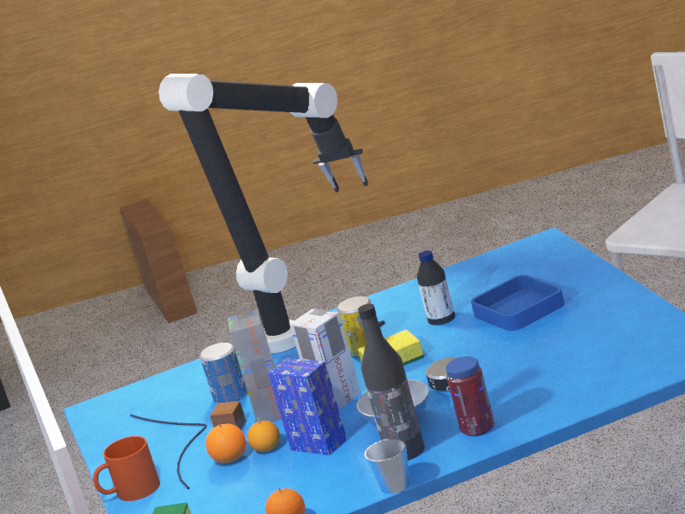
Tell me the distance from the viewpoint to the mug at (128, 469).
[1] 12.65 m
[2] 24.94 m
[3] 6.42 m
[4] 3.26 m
4
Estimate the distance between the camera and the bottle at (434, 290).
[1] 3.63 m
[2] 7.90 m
1
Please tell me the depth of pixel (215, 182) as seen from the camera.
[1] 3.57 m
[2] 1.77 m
1
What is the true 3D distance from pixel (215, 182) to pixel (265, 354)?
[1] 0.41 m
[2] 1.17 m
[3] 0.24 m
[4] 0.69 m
1
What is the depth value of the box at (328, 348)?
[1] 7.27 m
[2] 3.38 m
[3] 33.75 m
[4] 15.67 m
2
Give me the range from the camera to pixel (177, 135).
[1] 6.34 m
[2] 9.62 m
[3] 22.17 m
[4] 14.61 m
1
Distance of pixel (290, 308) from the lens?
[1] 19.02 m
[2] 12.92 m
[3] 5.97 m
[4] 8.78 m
3
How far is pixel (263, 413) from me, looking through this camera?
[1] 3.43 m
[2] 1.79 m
1
